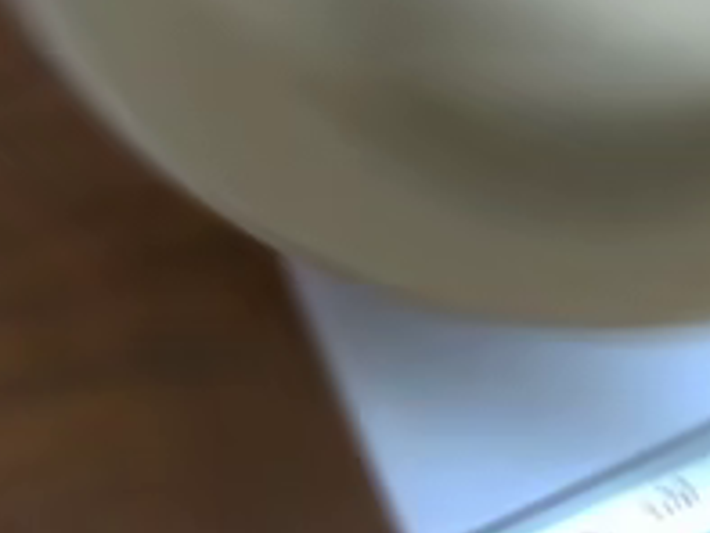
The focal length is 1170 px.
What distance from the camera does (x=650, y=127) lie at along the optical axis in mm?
196

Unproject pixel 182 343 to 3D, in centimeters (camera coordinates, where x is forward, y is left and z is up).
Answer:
(24.2, 3.2, -1.5)

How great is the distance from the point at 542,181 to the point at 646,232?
0.024 meters

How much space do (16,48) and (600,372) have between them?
140 millimetres

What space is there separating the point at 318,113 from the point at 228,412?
6.9cm

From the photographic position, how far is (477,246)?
0.538ft

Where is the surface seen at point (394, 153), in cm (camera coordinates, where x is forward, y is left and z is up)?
(19.6, -0.7, 1.9)

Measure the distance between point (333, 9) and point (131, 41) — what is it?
57 mm

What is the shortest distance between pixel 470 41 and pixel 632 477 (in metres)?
0.082

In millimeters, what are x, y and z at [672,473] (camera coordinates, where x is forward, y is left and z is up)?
(202, -56, -37)

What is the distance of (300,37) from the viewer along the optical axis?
205mm

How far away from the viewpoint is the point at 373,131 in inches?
7.81

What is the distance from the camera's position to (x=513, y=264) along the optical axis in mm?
156

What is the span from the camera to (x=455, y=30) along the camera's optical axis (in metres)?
0.206

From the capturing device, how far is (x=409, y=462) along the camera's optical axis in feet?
0.685

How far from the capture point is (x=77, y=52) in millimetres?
143

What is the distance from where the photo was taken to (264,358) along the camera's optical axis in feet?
0.785
